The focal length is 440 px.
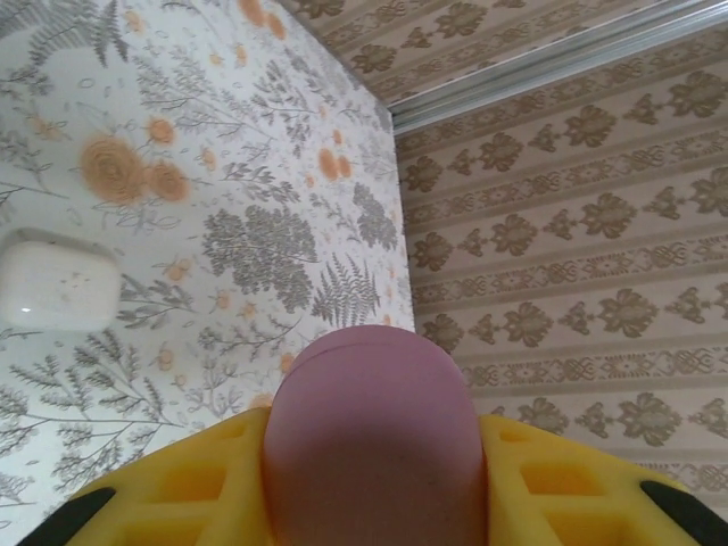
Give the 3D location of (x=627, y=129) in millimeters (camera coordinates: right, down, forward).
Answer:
(377, -210, 638)

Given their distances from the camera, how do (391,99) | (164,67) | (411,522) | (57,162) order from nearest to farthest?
(411,522) < (57,162) < (164,67) < (391,99)

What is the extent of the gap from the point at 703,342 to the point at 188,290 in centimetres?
61.7

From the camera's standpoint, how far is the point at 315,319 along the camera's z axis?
461 millimetres

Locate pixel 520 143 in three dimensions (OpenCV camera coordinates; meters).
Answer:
(0.245, -0.209, 0.711)

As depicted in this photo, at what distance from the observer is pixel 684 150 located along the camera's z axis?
1.969 feet

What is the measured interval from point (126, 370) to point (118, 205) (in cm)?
10.7

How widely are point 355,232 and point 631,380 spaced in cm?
42.3

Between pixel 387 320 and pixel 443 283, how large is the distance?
0.565ft

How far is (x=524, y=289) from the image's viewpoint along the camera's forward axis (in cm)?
67.7

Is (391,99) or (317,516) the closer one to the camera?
(317,516)

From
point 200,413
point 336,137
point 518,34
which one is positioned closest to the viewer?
point 200,413

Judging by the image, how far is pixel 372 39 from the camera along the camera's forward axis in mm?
633

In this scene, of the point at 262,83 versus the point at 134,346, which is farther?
the point at 262,83

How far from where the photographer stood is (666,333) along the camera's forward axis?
584 millimetres

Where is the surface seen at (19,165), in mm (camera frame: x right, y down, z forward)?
(-191, -59, 241)

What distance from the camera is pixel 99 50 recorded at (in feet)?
0.967

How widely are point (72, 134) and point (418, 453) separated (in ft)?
0.979

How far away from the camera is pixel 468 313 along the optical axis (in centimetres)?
71.4

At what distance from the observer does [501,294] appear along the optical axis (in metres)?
0.693

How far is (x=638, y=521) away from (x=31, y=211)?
0.972 ft

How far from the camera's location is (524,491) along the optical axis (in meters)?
0.061

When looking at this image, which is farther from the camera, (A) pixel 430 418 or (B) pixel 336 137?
(B) pixel 336 137
